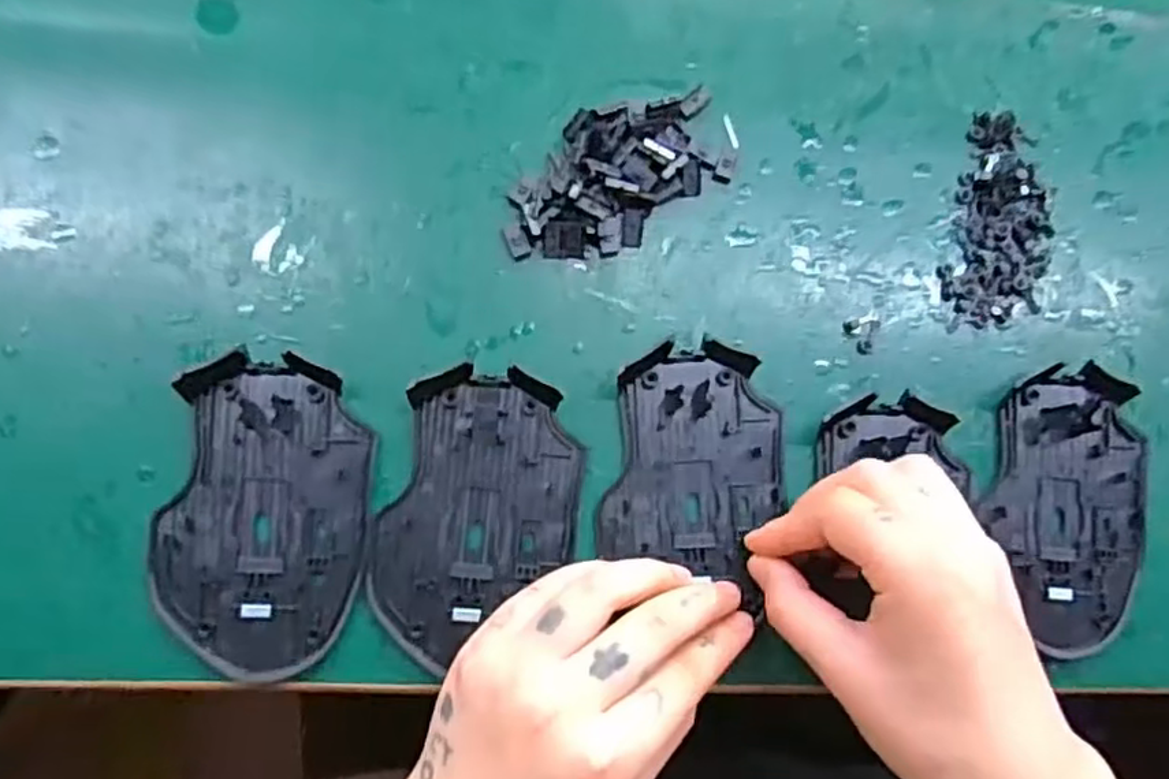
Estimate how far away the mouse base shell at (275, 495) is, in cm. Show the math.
Opposite edges: (290, 351), (244, 683)
Actual size ~ 12.4 cm
Size in the image = sqrt((290 - 244)**2 + (683 - 351)**2) = 335 px
Focal length ~ 840 px
Depth = focal length * actual size / size in the image = 840 * 12.4 / 335 = 31.1 cm
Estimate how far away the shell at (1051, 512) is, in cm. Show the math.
Opposite edges: (1064, 363), (1051, 660)
Actual size ~ 12.3 cm
Size in the image = sqrt((1064 - 1051)**2 + (660 - 363)**2) = 297 px
Depth = focal length * actual size / size in the image = 840 * 12.3 / 297 = 34.8 cm
